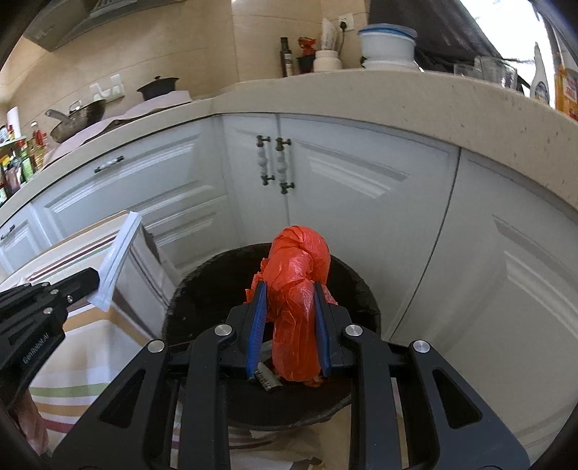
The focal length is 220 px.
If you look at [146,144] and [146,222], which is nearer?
[146,144]

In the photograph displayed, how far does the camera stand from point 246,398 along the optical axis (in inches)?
10.89

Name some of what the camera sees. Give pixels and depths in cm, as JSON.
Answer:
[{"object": "crumpled orange bag", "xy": [300, 274], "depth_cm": 11.7}, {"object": "black bin", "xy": [274, 398], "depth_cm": 28.1}]

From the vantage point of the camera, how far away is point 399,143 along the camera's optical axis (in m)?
0.215

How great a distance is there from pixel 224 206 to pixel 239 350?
2.786ft

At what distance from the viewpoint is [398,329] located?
1.075 feet

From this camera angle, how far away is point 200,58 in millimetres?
901

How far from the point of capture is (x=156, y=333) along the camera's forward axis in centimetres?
27.2

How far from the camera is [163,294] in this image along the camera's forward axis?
0.399 meters

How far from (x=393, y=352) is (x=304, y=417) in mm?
157

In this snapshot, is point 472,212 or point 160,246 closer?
point 472,212

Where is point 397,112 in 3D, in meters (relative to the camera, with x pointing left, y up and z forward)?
(-0.102, 0.115, 0.172)

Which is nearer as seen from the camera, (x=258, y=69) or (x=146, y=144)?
(x=146, y=144)

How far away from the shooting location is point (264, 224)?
69.8 cm

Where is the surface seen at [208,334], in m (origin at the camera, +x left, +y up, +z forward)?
(0.029, -0.037, 0.071)

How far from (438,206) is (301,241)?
175 mm

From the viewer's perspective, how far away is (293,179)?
44.6 cm

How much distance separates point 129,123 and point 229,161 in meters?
0.399
